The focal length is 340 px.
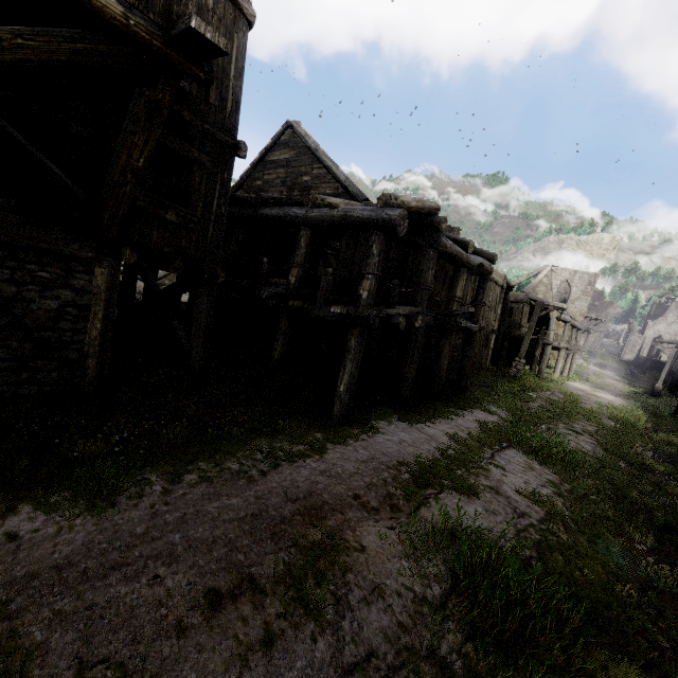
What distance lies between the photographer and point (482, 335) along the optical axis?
19.9 m

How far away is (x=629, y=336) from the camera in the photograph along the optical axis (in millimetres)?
56969

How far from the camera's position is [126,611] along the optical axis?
2.84 m

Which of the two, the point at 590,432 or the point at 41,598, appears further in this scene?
the point at 590,432

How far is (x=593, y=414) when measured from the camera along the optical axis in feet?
46.6

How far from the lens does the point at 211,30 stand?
3912 millimetres

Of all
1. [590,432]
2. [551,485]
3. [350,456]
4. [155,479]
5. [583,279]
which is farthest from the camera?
[583,279]

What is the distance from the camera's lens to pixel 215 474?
186 inches

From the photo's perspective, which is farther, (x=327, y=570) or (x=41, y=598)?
(x=327, y=570)

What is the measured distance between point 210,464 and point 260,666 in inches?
110

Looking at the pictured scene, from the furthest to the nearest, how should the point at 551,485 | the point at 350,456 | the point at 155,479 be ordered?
1. the point at 551,485
2. the point at 350,456
3. the point at 155,479

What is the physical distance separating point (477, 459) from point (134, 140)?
323 inches

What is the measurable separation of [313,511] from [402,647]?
5.79 ft

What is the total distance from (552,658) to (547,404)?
13.1 m

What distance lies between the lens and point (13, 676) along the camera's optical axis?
2.31 metres

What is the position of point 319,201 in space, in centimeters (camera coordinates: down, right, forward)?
(-368, -53, 909)

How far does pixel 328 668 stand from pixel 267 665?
1.63 ft

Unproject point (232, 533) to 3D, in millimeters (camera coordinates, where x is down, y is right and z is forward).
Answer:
(2199, -1204, 3834)

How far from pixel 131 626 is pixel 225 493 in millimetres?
1717

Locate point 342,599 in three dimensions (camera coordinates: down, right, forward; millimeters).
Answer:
(2585, 37, 3369)

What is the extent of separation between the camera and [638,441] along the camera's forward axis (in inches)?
467

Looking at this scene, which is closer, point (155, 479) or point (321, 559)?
point (321, 559)

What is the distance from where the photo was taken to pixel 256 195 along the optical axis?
34.3ft
